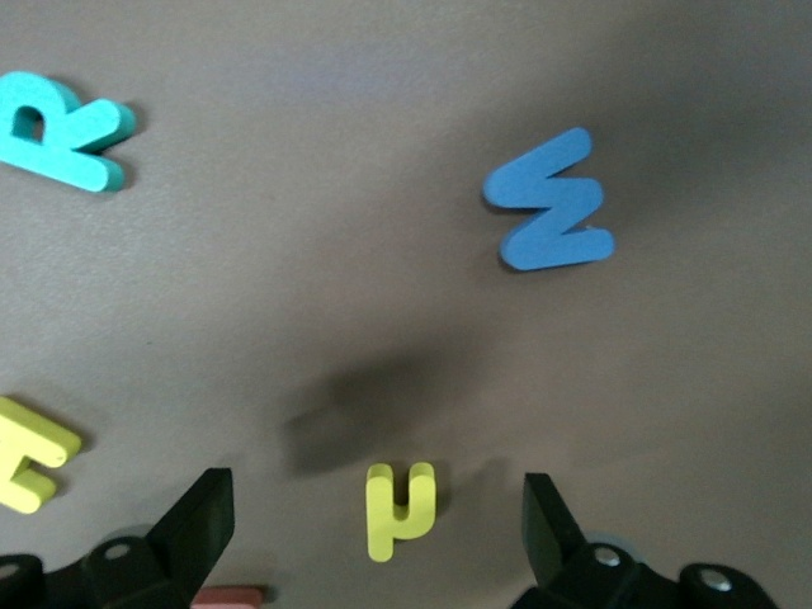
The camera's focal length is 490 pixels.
Q1. What side-to-side motion aligns the claw with the small blue foam letter at column 78, row 130? Answer in m. Round it.
A1. left: 0.08

Q2. Compute the up-down displacement of the small blue foam letter at column 78, row 130 from the gripper's pointing axis in the gripper frame. Answer in m. Round it.
A2. up: 0.11

Q3. depth of the small blue foam letter at column 78, row 130
Answer in m. Round it.
A3. 0.13

